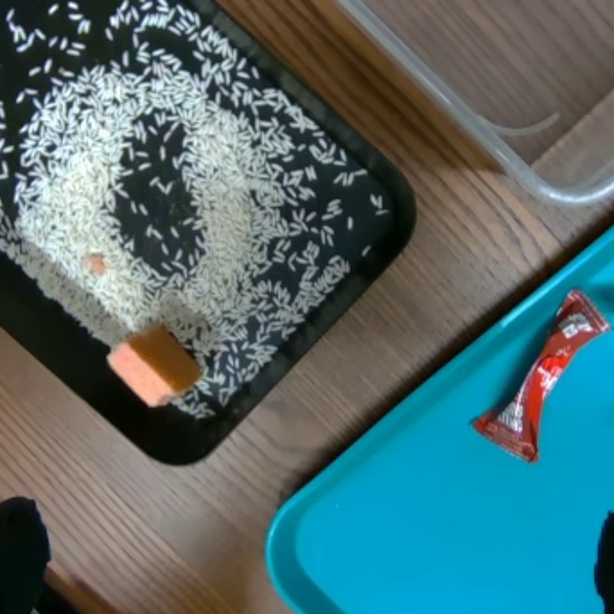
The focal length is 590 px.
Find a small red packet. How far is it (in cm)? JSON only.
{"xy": [510, 424], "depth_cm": 28.8}
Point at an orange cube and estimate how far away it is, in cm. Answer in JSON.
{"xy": [151, 361], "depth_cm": 28.8}
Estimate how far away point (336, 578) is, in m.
0.342
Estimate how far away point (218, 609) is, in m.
0.361
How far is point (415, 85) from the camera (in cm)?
27.9
